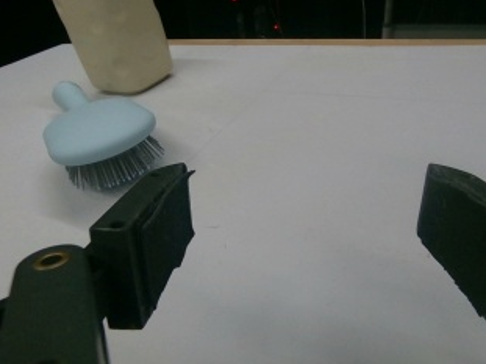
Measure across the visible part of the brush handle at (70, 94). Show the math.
Physical span ~ 2.8 cm
Edges: (59, 106), (79, 86)
Span in pixels = sqrt((79 - 59)**2 + (106 - 86)**2) = 28 px
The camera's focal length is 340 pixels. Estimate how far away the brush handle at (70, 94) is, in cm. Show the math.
Depth = focal length * physical span / span in pixels = 340 * 2.8 / 28 = 34.0 cm
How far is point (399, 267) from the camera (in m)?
0.158
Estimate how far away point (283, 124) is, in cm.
28.5
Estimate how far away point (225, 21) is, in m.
1.768
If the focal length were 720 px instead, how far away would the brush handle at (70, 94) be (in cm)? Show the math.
Depth = focal length * physical span / span in pixels = 720 * 2.8 / 28 = 72.0 cm
